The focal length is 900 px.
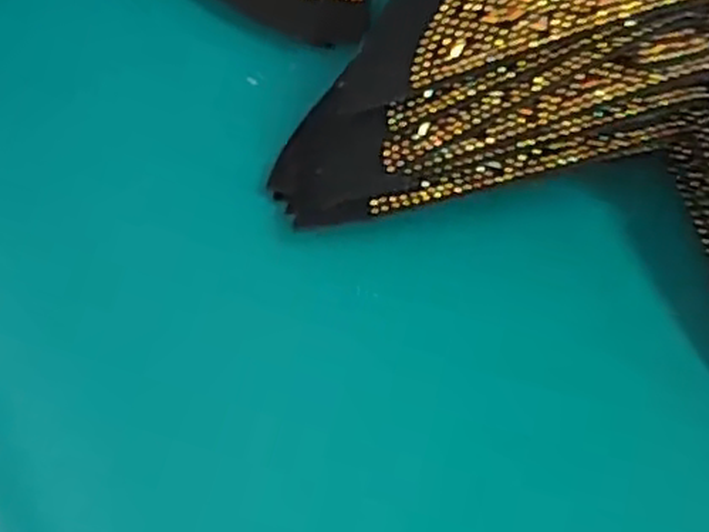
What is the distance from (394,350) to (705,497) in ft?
0.357

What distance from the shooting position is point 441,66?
28.6 cm

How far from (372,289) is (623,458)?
99 mm

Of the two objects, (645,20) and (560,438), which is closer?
(645,20)

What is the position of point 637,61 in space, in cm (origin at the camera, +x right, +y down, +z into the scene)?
(8.7, -6.3, 27.3)

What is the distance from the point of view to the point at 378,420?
1.021 feet

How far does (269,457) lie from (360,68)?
134 millimetres

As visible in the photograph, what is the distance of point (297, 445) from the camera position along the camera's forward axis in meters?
0.306

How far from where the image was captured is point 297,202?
31.1 centimetres

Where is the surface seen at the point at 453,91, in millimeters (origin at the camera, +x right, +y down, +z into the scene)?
(32, -56, 287)

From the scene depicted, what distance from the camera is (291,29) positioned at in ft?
1.157

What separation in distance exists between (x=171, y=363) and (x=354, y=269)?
0.226 feet

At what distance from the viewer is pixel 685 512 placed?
0.295 meters

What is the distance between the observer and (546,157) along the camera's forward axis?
0.291 metres

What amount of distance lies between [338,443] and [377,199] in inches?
3.23

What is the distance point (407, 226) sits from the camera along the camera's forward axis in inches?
12.22

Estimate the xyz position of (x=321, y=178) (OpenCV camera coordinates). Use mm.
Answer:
(-11, -30, 306)

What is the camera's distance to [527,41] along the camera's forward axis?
0.277 m

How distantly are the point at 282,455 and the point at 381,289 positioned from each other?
0.210 feet

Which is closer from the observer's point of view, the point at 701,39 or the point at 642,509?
the point at 701,39

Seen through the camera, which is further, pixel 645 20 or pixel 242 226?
pixel 242 226
